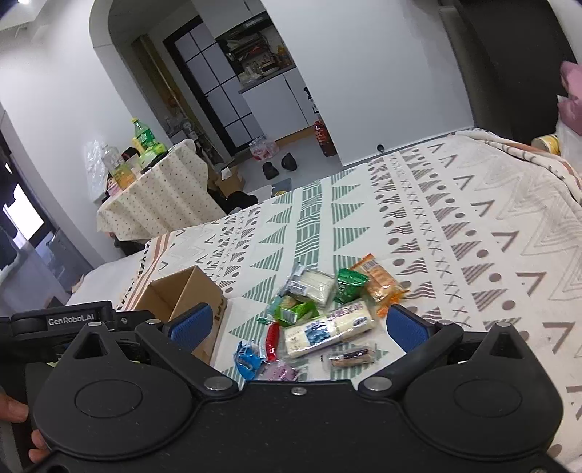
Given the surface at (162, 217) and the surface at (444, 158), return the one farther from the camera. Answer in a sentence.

My answer is the surface at (162, 217).

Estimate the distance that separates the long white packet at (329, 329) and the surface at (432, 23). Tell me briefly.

approx 159.2 cm

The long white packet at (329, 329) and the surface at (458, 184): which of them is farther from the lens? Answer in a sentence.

The surface at (458, 184) is further away.

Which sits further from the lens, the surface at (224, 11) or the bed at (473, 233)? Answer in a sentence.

That would be the surface at (224, 11).

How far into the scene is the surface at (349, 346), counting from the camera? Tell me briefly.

Approximately 31.4 cm.

